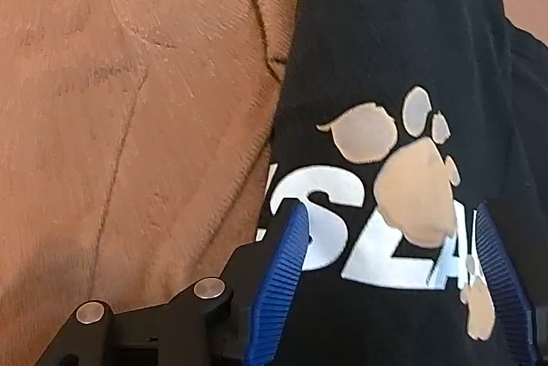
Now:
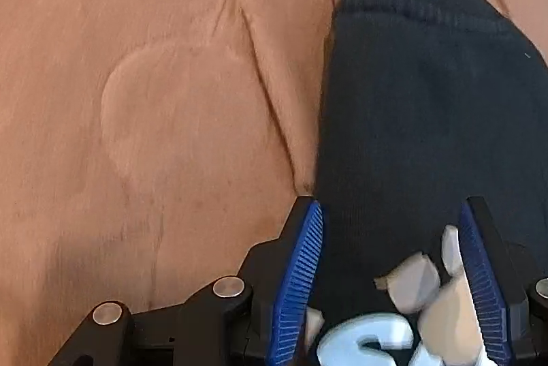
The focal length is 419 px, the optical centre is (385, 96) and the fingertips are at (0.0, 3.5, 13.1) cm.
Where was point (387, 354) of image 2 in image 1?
[336, 216]
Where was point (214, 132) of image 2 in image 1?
[203, 2]
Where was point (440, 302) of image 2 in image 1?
[398, 164]
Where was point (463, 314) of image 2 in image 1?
[424, 180]
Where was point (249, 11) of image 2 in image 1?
out of view
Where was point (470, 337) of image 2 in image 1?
[433, 208]
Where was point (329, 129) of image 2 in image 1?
[302, 19]
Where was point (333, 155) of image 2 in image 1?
[304, 37]
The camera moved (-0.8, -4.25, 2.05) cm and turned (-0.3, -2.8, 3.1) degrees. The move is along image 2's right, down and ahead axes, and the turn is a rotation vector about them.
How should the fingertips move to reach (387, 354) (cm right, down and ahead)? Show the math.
In image 1: (336, 216)
Lens distortion: too large to triangulate
Depth ≈ 11.1 cm
Right of the camera ≈ 0.1 cm
Down from the camera ≈ 7.9 cm
From the fingertips = (right, down, depth) - fingertips = (0.1, 7.9, 11.1) - (0.0, 3.5, 13.1) = (0.1, 4.4, -2.0) cm
Between the fingers? no
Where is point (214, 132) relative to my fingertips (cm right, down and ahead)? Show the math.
In image 1: (203, 2)
Lens distortion: too large to triangulate
Depth ≈ 12.2 cm
Right of the camera ≈ -5.3 cm
Down from the camera ≈ 1.1 cm
From the fingertips = (right, down, depth) - fingertips = (-5.3, 1.1, 12.2) - (0.0, 3.5, 13.1) = (-5.3, -2.4, -0.9) cm
Between the fingers? no
